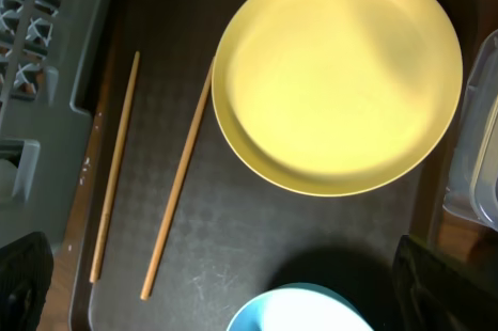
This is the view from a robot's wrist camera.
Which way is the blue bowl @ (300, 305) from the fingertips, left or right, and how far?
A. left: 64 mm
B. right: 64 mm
B
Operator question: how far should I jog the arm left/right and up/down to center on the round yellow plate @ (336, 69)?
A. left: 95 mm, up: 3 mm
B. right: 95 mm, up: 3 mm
B
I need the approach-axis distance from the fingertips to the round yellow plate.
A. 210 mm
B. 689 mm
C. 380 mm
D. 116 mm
A
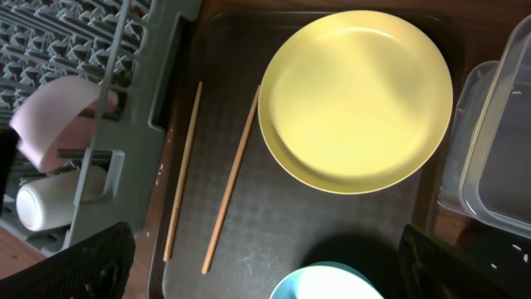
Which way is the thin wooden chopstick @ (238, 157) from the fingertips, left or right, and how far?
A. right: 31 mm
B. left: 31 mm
B
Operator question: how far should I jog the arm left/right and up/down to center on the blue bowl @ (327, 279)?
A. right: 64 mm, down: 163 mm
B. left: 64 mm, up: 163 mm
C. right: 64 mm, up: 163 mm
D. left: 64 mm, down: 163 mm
A
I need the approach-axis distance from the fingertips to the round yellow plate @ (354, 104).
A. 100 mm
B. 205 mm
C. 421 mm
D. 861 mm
B
